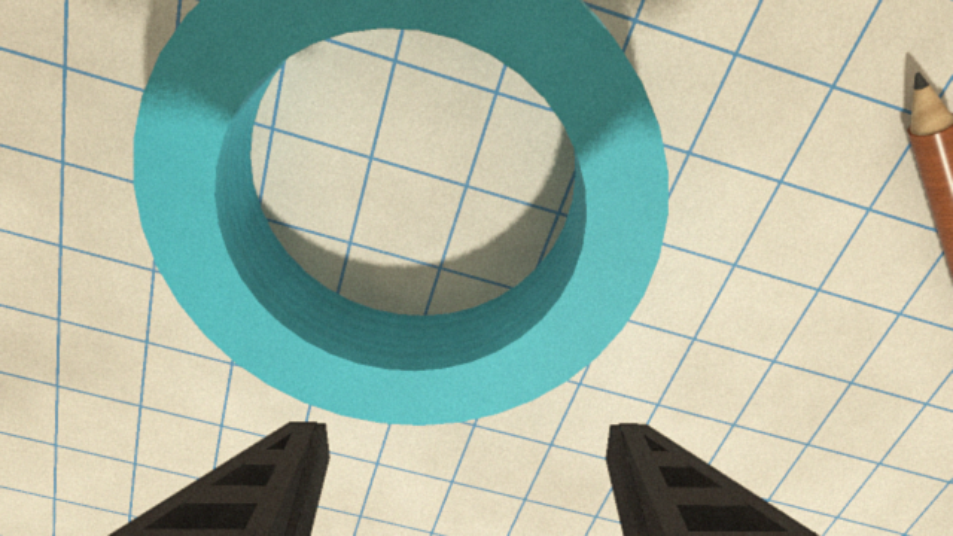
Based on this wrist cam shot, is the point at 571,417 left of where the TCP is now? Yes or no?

no

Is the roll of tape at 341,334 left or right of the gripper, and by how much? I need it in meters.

left: 0.031 m

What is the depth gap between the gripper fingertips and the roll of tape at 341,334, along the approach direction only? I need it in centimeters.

roughly 5.8 cm

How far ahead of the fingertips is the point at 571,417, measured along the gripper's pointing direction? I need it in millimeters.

roughly 72 mm

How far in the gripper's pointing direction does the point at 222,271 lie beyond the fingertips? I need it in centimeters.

roughly 5.0 cm

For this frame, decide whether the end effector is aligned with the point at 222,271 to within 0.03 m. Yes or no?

no

